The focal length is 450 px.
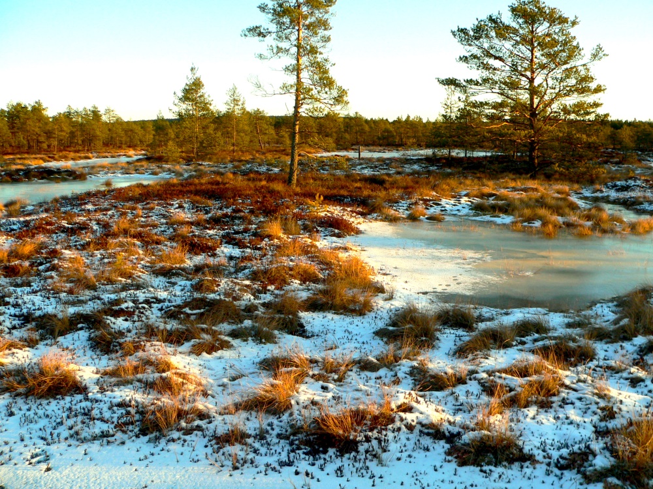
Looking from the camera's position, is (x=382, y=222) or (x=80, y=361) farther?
(x=382, y=222)

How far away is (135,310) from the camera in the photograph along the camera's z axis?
6.75 metres

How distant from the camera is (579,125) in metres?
27.0

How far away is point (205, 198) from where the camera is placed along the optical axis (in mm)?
17844

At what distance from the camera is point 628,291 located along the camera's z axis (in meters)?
7.83

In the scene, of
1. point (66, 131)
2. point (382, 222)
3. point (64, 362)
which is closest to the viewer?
point (64, 362)

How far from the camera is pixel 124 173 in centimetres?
3581

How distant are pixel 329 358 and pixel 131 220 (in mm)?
10766

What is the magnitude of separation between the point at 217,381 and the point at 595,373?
13.5 feet

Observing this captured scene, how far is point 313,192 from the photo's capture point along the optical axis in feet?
65.3

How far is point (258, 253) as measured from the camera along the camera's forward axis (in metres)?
10.5

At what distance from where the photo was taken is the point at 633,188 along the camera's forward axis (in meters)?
23.7

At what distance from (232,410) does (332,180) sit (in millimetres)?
21865

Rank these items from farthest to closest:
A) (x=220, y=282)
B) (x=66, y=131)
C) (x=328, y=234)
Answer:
1. (x=66, y=131)
2. (x=328, y=234)
3. (x=220, y=282)

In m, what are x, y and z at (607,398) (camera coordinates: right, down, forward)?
(2.67, 1.47, 4.30)

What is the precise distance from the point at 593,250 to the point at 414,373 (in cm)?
869

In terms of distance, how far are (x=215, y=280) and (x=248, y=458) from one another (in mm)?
4909

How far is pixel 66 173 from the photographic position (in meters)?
34.4

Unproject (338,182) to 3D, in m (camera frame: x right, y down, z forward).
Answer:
(0.66, -3.39, 24.59)

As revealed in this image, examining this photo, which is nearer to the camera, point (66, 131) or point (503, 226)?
point (503, 226)

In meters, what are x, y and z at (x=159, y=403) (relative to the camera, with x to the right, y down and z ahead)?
(-1.56, 1.50, 4.24)

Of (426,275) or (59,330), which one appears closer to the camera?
(59,330)

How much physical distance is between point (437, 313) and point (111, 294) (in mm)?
5278
